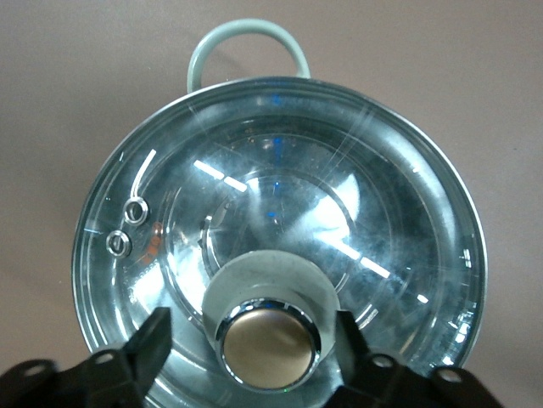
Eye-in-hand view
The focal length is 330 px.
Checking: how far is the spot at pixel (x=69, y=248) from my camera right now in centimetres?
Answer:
about 33.4 centimetres
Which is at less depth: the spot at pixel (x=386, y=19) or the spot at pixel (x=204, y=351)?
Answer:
the spot at pixel (x=204, y=351)
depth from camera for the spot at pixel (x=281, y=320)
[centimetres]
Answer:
about 13.4 centimetres
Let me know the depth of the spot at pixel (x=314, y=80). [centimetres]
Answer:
about 17.5 centimetres
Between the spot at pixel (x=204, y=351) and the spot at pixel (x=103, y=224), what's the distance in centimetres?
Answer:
about 10.2 centimetres
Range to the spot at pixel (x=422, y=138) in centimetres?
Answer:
about 17.2 centimetres
